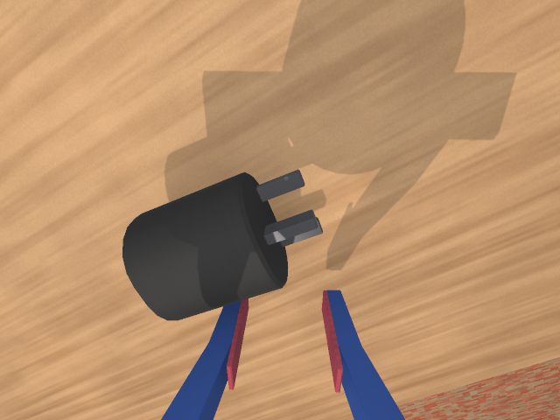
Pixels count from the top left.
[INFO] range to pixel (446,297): 13.5 centimetres.
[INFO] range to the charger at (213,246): 8.1 centimetres.
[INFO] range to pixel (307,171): 11.4 centimetres.
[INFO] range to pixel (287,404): 16.9 centimetres.
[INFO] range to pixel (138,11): 9.5 centimetres.
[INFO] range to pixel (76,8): 9.5 centimetres.
